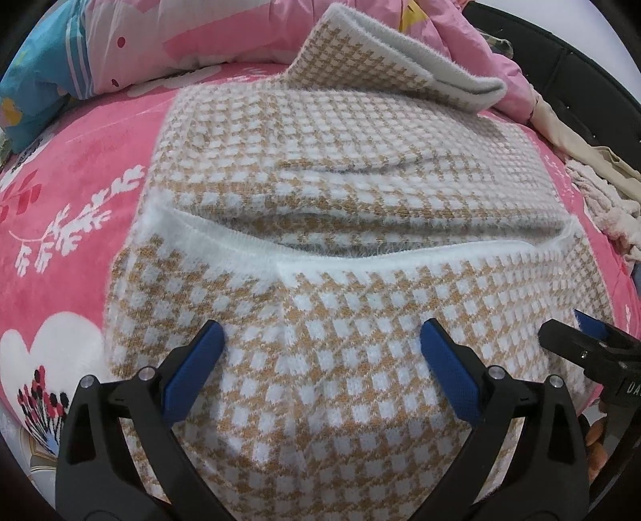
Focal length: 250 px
The actual distance between pixel column 337, row 399 and pixel column 169, row 263 is close to 10 centimeters.
The z-distance from the camera to pixel column 169, row 263 is 10 centimeters.
Looking through the camera, pixel column 237, row 350 is about 10 centimeters away.
Of pixel column 337, row 399 and pixel column 462, row 213, the one sitting further away is pixel column 462, row 213.
Along the optical axis, pixel column 434, row 294 is offset behind pixel column 266, row 424 by 3 centimeters.
